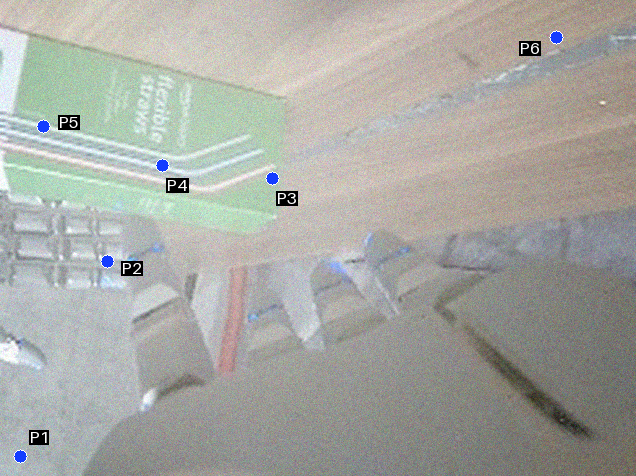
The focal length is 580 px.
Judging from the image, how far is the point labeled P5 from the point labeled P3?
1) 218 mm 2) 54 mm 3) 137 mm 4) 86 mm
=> 3) 137 mm
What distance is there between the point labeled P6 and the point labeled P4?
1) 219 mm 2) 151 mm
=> 1) 219 mm
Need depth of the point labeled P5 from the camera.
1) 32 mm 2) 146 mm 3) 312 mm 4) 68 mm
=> 3) 312 mm
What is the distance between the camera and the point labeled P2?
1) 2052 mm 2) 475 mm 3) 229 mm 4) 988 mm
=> 2) 475 mm
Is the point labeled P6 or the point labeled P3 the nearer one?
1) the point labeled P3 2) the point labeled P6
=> 2) the point labeled P6
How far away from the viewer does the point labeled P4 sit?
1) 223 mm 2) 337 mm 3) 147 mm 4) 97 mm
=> 2) 337 mm
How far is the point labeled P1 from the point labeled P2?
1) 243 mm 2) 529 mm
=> 2) 529 mm
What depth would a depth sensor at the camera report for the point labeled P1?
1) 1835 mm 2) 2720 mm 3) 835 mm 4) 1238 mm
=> 3) 835 mm
